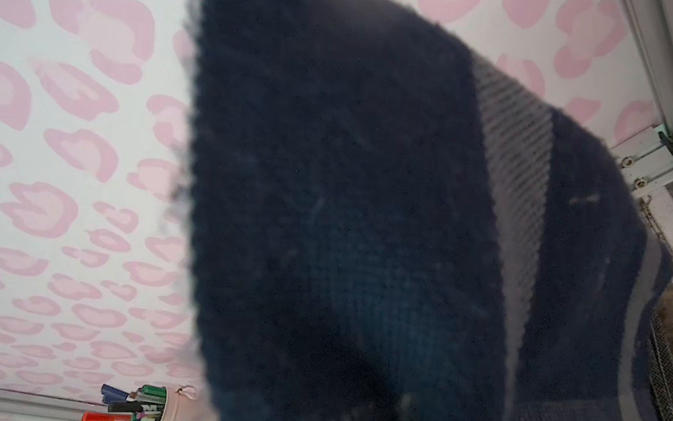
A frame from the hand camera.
Does point (x=511, y=62) lie beyond 14 centimetres of the camera? Yes or no?
Answer: Yes.
am i right that point (x=32, y=275) is further from camera than point (x=90, y=63)
Yes or no?
Answer: Yes.
Q: distance between point (x=90, y=63) and point (x=94, y=399) (centimetres)? A rough figure will do. Say it as you would aloud.
Answer: Eighty-three centimetres.
Okay, point (x=30, y=263) versus point (x=94, y=399): which one's closer to the camera?
Answer: Point (x=30, y=263).
Give me the depth of point (x=19, y=179). (in centimetres) A rough figure will do. Say it as you would aloud.
Answer: Forty-nine centimetres.
Estimate how far from the lens point (x=67, y=129) is. (in centimetres) A rough figure will do. Say it as you would aloud.
Answer: Forty-four centimetres.
